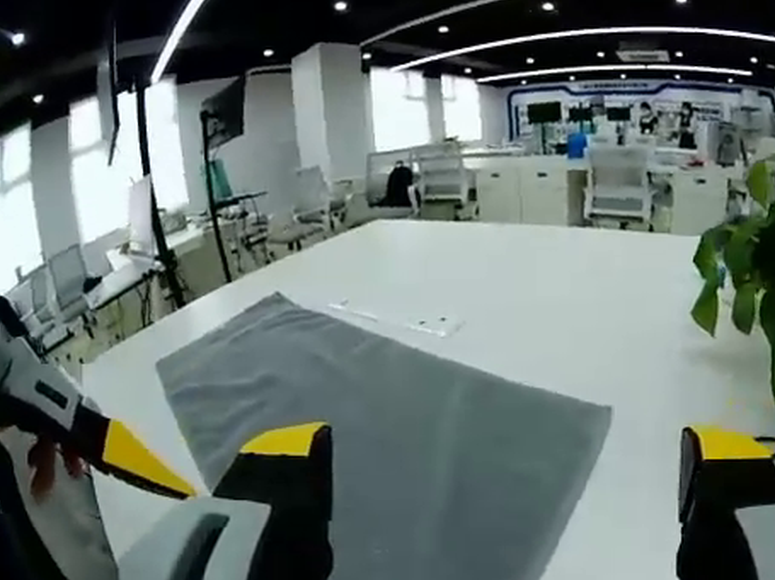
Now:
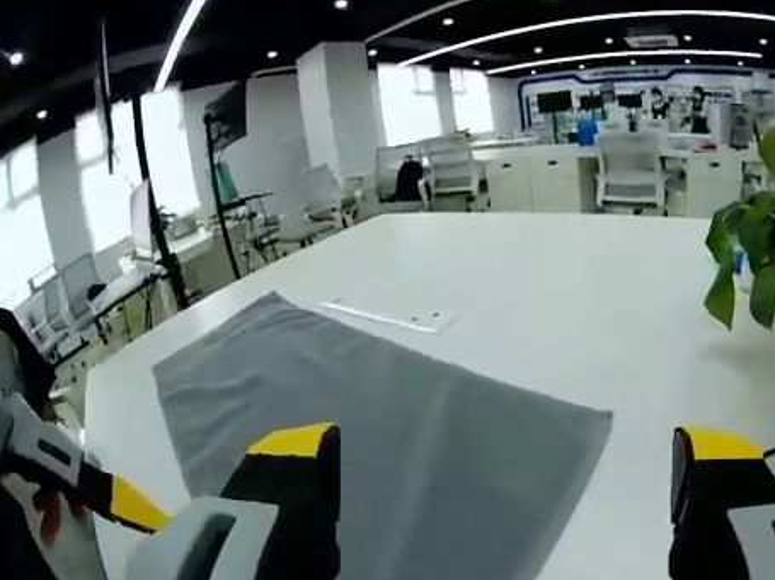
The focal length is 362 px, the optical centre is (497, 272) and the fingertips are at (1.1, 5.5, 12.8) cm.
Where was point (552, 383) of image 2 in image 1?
[557, 383]
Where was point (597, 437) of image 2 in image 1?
[598, 430]
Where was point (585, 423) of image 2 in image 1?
[589, 417]
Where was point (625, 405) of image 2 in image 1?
[624, 401]
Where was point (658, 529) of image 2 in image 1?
[665, 526]
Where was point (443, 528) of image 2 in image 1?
[468, 512]
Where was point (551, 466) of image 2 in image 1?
[561, 456]
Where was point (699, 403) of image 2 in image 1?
[689, 400]
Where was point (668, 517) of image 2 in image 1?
[676, 516]
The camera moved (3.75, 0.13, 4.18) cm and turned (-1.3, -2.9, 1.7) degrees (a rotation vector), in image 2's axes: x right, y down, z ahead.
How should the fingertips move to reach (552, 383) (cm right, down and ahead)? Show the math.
Match in image 1: (557, 383)
Lens distortion: small
Without the rotation = (557, 383) rotated by (1.3, 2.9, -1.7) degrees = (579, 373)
Disparity in x = 579 - 552 = 27 px
Pixels from centre = 579 - 497 = 82 px
Depth = (focal length * move right - pixels from centre * move ahead) / disparity = (362 * 3.75 - 82 * 4.18) / 27 = (1357.5 - 342.76) / 27 = 1014.74 / 27 = 37.6 cm
Right of the camera: about 6.0 cm
Down from the camera: about 12.1 cm
Offset = (right, down, depth) - fingertips = (6.0, 12.1, 37.6) - (1.1, 5.5, 12.8) = (4.9, 6.6, 24.8) cm
Between the fingers? no
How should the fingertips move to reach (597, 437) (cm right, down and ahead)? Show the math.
Match in image 1: (598, 430)
Lens distortion: too large to triangulate
Estimated depth: about 29.2 cm
Right of the camera: about 8.9 cm
Down from the camera: about 15.0 cm
Offset = (right, down, depth) - fingertips = (8.9, 15.0, 29.2) - (1.1, 5.5, 12.8) = (7.8, 9.5, 16.4) cm
Between the fingers? no
